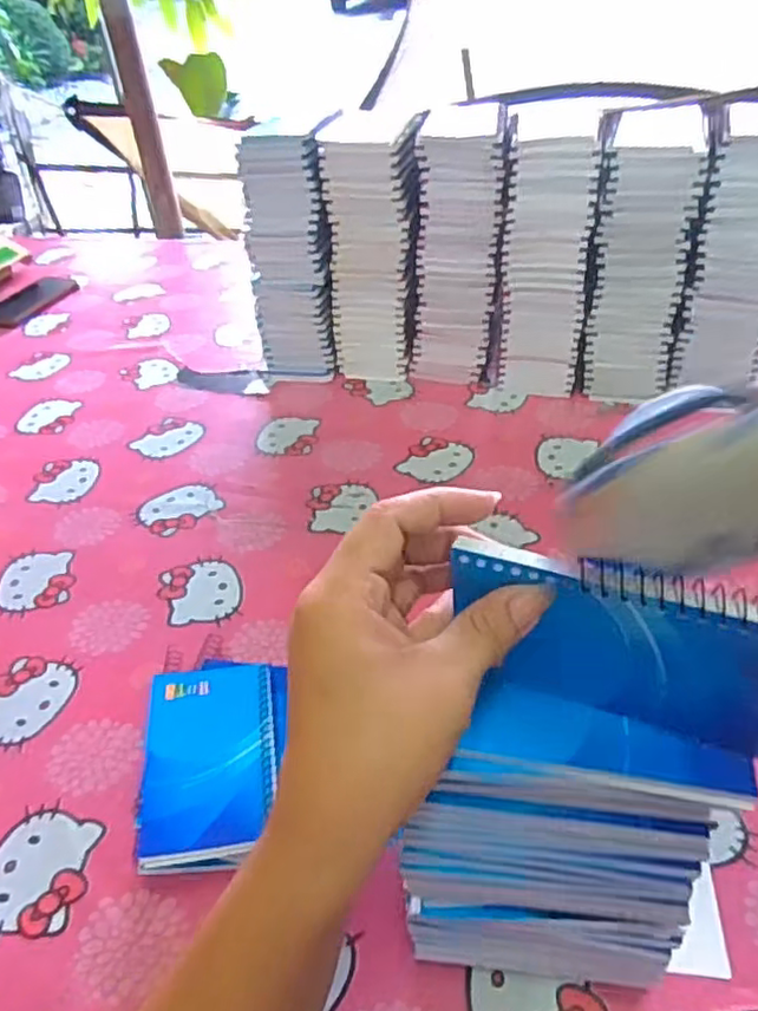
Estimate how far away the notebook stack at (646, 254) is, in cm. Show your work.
Edges: (663, 108), (630, 401)
Physical span ≈ 32.8 cm
Span in pixels = sqrt((663 - 630)^2 + (401 - 108)^2) = 295 px
Focal length ≈ 740 px
Depth = focal length * physical span / span in pixels = 740 * 32.8 / 295 = 82.3 cm
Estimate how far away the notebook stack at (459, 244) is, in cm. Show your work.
Edges: (463, 105), (451, 383)
Physical span ≈ 33.1 cm
Span in pixels = sqrt((463 - 451)^2 + (383 - 105)^2) = 278 px
Depth = focal length * physical span / span in pixels = 740 * 33.1 / 278 = 88.1 cm
